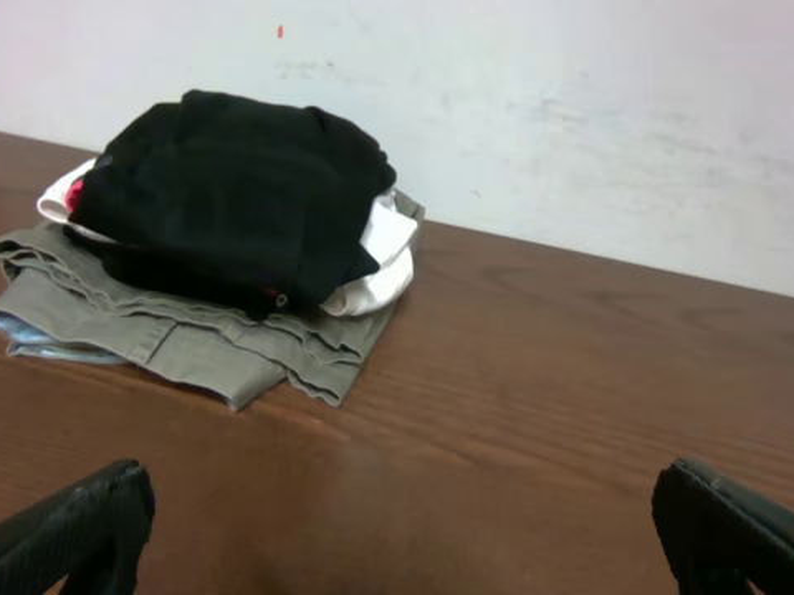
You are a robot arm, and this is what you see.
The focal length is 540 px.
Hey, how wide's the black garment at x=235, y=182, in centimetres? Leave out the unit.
18.1
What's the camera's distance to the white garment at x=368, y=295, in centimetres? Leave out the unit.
37.6
